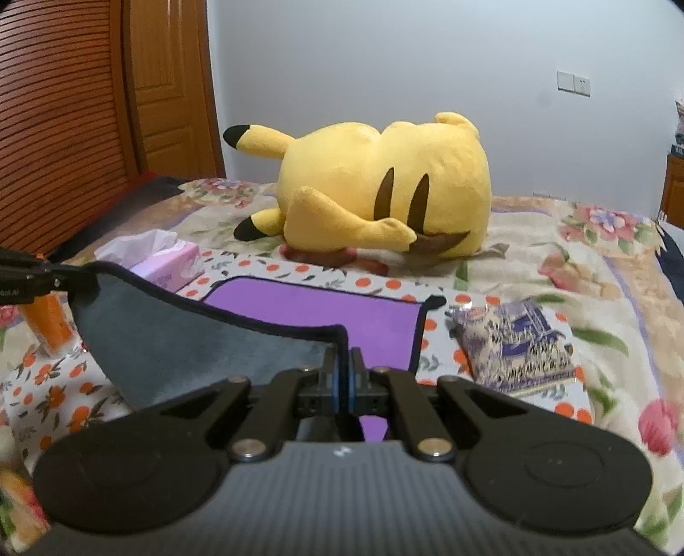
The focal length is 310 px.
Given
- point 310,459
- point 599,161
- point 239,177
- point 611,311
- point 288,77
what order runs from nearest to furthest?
point 310,459 → point 611,311 → point 599,161 → point 288,77 → point 239,177

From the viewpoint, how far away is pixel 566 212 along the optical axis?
62.8 cm

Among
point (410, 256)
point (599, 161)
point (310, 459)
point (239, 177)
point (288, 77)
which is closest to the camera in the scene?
point (310, 459)

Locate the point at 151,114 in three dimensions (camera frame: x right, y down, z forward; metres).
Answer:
(-1.011, -0.875, 1.280)

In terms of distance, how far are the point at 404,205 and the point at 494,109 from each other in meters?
1.150

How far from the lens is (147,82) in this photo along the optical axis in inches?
46.39

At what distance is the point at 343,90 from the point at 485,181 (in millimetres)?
1286

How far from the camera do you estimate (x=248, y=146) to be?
1.848 feet

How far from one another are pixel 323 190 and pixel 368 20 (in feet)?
4.280

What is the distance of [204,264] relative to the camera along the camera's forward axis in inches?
20.43

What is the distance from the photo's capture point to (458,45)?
42.62 inches

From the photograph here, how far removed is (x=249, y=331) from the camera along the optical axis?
173 millimetres

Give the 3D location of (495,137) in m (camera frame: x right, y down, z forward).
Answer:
(0.713, -0.665, 1.248)

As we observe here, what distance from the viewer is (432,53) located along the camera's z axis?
1149mm

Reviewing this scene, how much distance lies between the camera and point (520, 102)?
43.70 inches

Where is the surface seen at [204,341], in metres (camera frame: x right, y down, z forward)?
(-0.084, 0.038, 0.178)

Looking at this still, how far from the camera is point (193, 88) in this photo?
147.2 cm

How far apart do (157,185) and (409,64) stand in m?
1.211

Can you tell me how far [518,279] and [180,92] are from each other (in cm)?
187.0

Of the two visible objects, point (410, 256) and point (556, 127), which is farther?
point (556, 127)

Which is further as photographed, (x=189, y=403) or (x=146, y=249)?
(x=146, y=249)

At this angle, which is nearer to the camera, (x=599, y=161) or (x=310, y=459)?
(x=310, y=459)

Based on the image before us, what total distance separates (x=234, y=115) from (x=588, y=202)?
6.722 ft
